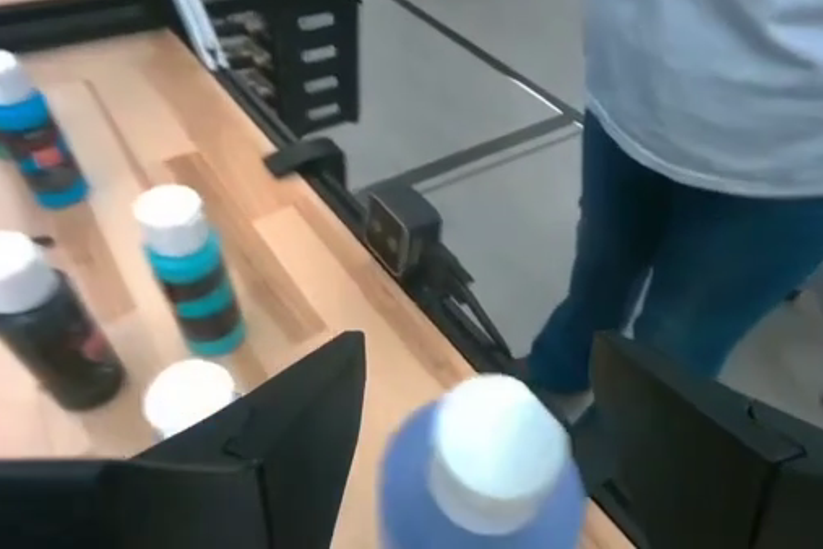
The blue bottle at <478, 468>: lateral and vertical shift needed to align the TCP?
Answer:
left 0.3 cm / down 1.9 cm
